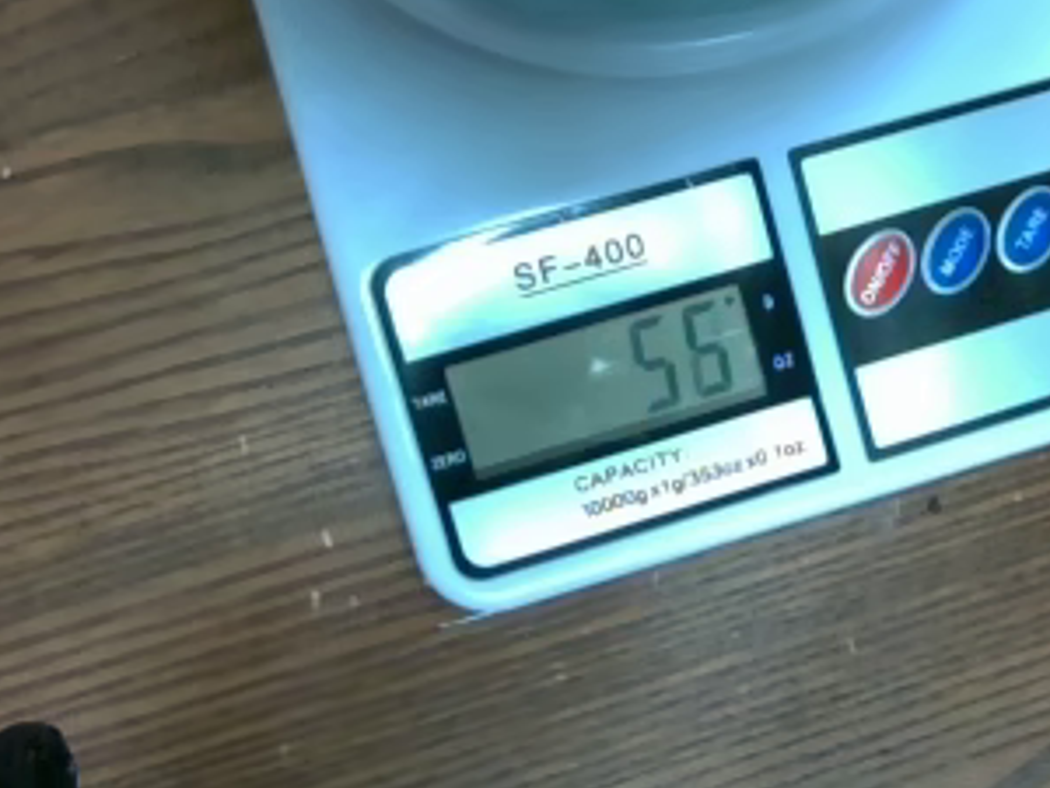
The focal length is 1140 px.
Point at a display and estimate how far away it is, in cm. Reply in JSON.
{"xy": [645, 369], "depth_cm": 19.5}
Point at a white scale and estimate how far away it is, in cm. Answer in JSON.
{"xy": [754, 288], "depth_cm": 19.6}
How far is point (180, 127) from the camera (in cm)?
20.6
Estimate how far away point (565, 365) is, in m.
0.193
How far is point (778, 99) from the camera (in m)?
0.195
